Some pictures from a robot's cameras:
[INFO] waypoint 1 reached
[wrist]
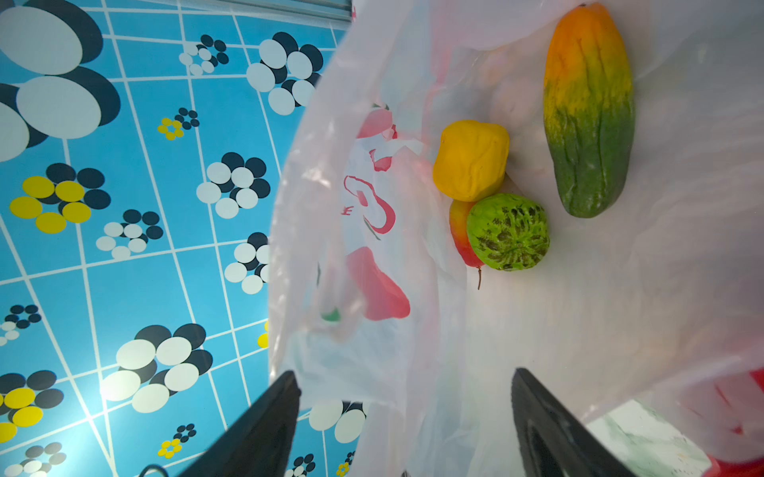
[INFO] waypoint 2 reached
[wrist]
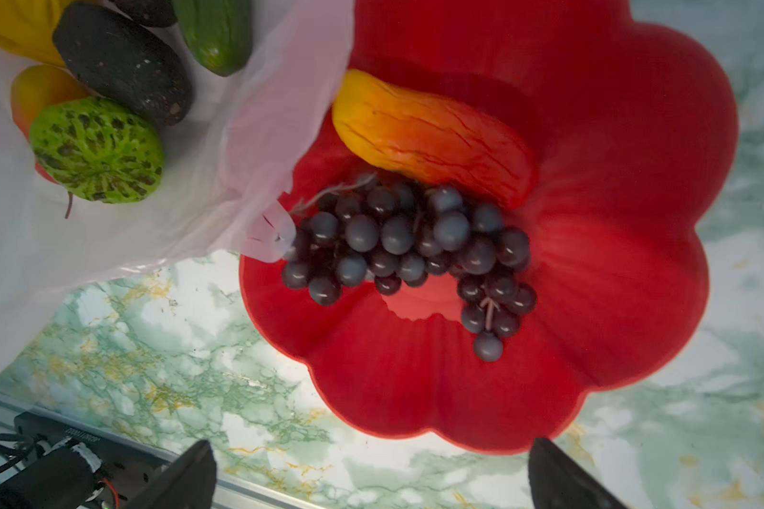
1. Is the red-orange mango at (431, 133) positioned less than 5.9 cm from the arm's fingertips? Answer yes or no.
No
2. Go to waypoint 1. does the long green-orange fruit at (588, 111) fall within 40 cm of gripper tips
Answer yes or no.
Yes
